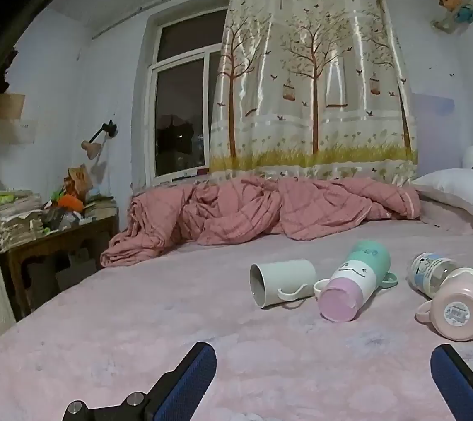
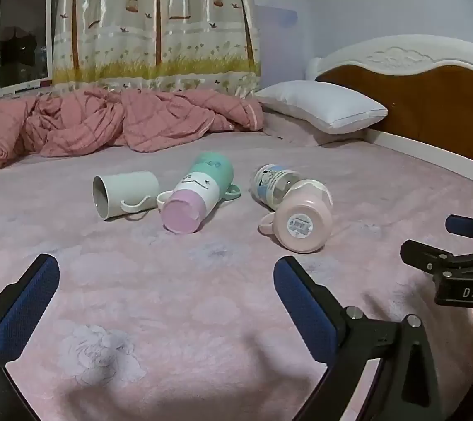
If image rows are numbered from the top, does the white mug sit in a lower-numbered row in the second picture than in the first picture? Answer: yes
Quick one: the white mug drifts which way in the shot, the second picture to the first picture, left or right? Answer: right
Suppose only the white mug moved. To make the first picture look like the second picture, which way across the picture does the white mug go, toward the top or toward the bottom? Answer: toward the top
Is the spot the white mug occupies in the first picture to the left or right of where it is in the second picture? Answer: right
